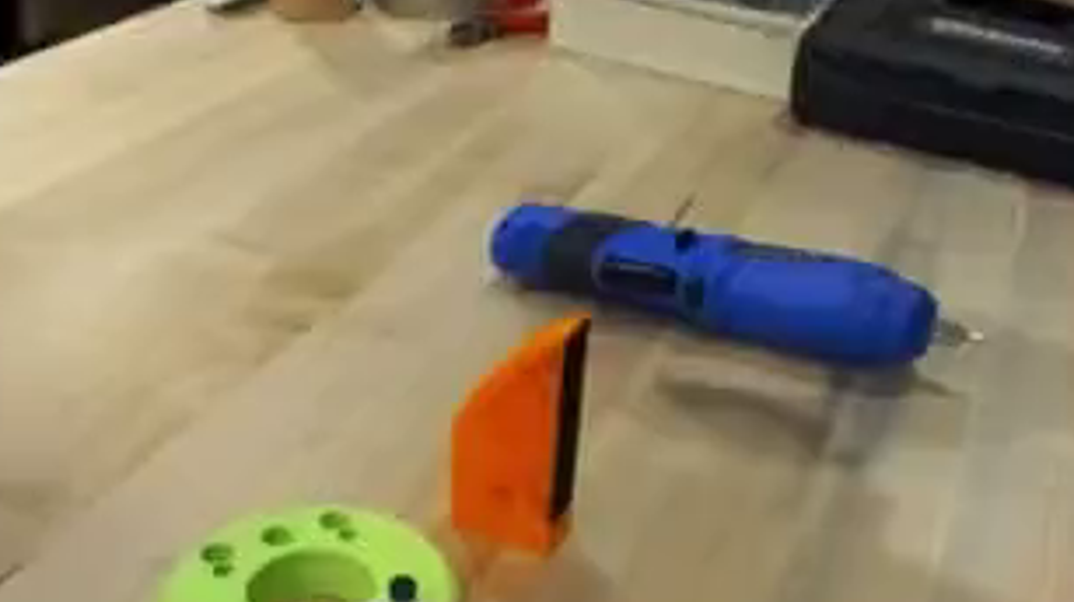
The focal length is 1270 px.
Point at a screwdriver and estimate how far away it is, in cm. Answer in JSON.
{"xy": [827, 306], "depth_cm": 54.9}
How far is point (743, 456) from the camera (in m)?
0.51
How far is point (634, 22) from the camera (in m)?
0.87
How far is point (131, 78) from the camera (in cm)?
76.2
